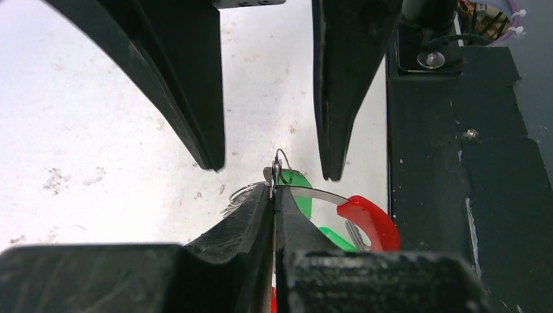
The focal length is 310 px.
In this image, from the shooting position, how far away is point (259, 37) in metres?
0.432

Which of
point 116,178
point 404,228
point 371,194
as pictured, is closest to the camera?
point 404,228

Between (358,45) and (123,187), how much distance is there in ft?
1.007

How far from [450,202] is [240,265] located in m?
0.263

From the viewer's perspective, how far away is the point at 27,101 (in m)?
0.428

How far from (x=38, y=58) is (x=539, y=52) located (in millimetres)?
680

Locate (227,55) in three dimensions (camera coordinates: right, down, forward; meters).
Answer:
(-0.066, -0.136, 0.422)

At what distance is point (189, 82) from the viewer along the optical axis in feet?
0.415

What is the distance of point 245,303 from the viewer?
6.5 centimetres

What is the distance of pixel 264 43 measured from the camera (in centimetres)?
42.4

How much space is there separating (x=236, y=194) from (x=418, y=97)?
0.726ft

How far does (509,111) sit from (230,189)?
29.2cm

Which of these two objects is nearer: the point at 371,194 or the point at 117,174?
the point at 371,194

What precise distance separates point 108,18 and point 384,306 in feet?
0.350

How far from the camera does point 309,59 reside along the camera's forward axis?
395 mm

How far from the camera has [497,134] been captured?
11.71 inches

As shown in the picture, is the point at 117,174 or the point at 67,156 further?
the point at 67,156

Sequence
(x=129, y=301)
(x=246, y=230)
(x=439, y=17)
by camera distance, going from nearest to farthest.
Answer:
(x=129, y=301) → (x=246, y=230) → (x=439, y=17)

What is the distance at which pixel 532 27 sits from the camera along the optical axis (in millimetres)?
370

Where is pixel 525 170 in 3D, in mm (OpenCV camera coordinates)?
(225, 12, 273)

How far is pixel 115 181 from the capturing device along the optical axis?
1.093 feet

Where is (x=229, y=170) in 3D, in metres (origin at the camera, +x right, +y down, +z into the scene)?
(-0.047, 0.015, 0.320)

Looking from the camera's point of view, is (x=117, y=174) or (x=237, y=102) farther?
(x=237, y=102)
